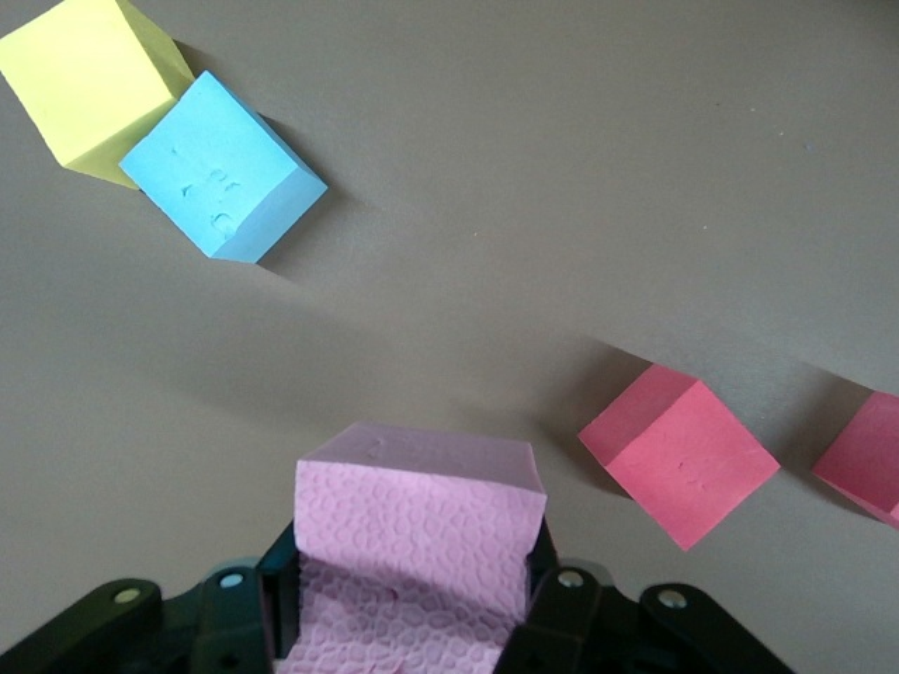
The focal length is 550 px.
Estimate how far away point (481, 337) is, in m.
0.314
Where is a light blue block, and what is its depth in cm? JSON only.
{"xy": [214, 164], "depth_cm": 24.9}
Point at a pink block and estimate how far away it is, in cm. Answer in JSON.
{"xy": [669, 441], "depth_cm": 25.7}
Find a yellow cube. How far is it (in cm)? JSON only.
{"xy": [92, 69], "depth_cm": 24.4}
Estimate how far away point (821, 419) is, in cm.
31.5
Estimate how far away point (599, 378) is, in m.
0.315
